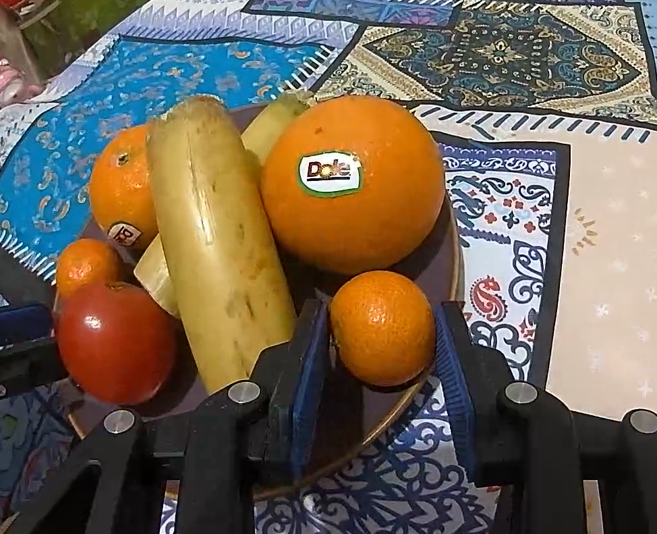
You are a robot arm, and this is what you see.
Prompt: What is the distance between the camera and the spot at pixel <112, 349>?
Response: 13.1 cm

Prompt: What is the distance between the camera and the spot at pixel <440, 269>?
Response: 14.3 cm

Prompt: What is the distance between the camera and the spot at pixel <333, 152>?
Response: 12.2 cm

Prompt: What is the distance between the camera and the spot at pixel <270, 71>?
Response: 28.5 cm

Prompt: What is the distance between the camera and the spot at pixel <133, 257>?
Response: 19.0 cm

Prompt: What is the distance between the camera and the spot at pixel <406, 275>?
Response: 15.1 cm

